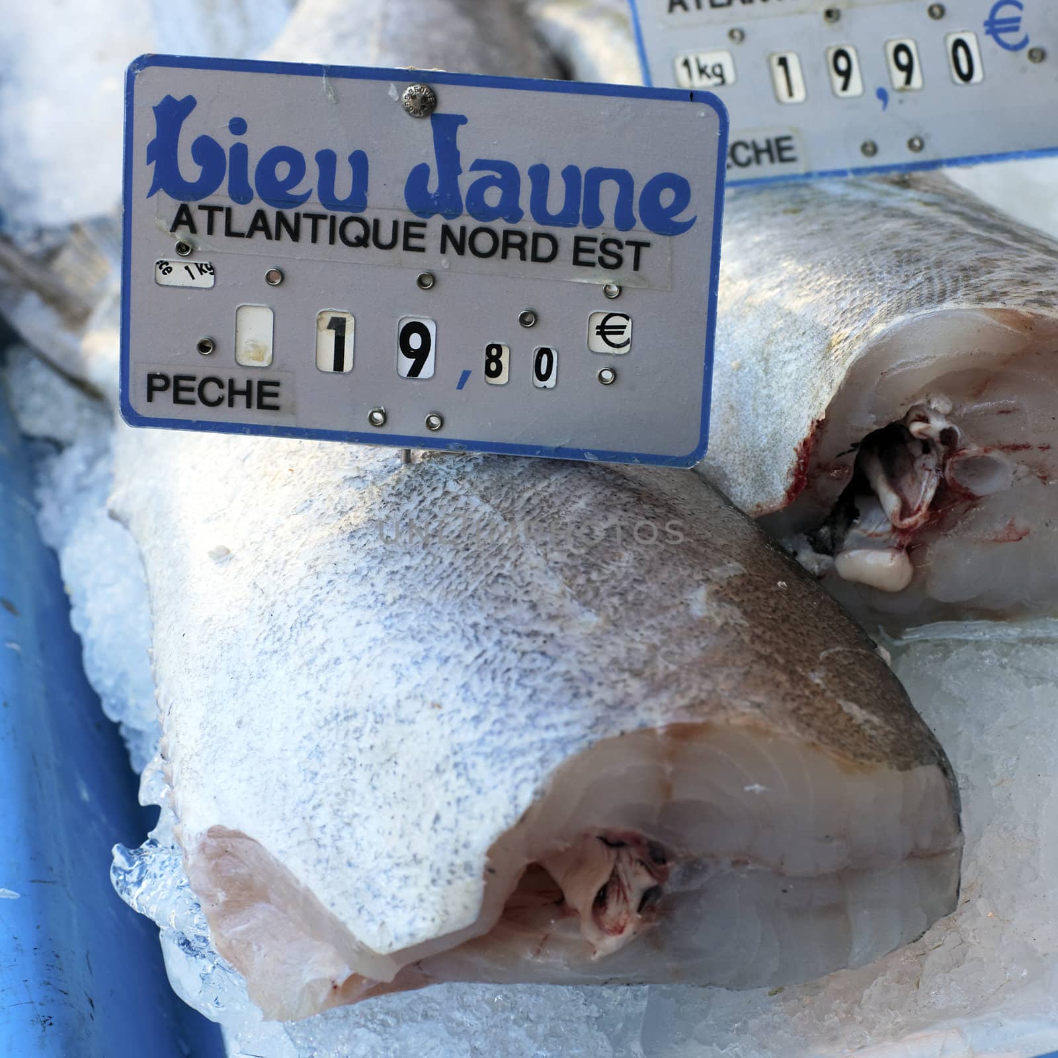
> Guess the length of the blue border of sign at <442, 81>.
14.9 cm
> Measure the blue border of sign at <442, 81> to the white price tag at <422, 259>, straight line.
4.4 cm
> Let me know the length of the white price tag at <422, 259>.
15.0 cm
